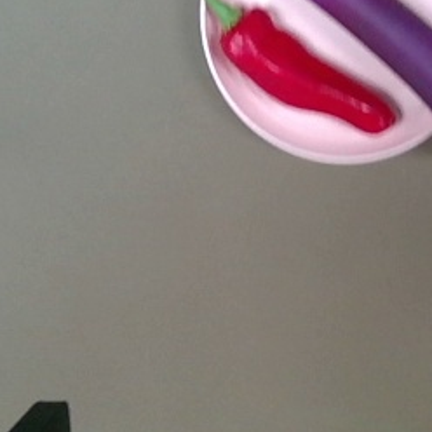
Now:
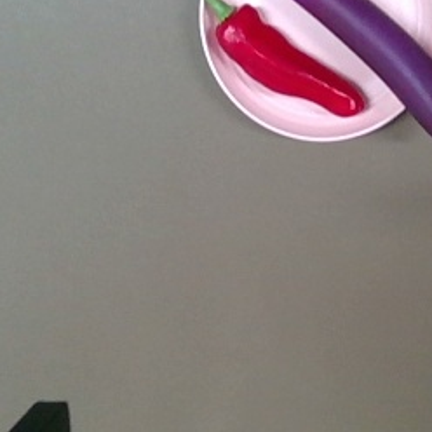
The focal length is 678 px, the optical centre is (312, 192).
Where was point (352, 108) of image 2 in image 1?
[381, 125]
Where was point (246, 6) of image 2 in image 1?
[255, 8]
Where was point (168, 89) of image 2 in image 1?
[167, 100]
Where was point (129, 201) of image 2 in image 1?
[129, 222]
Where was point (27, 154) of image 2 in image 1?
[11, 173]
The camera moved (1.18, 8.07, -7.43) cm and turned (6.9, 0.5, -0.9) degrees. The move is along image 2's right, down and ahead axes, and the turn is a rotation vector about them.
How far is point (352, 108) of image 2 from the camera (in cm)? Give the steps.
Same point in image 1: (381, 125)
Lens distortion: small
Without the rotation = (381, 125) rotated by (-6.9, -0.5, 0.9) degrees = (375, 208)
Disparity in y = 208 - 108 = 100 px
Pixels from centre = 208 - 192 = 16 px
Depth = (focal length * move down - pixels from centre * move ahead) / disparity = (678 * 8.07 - 16 * (-7.43)) / 100 = (5471.46 - (-118.88)) / 100 = 5590.34 / 100 = 55.9 cm
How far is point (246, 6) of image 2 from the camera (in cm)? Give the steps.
Same point in image 1: (255, 8)
Lens distortion: small
Without the rotation = (255, 8) rotated by (-6.9, -0.5, 0.9) degrees = (253, 92)
Disparity in y = 92 - 6 = 86 px
Pixels from centre = 92 - 192 = -100 px
Depth = (focal length * move down - pixels from centre * move ahead) / disparity = (678 * 8.07 - (-100) * (-7.43)) / 86 = (5471.46 - 743) / 86 = 4728.46 / 86 = 55.0 cm
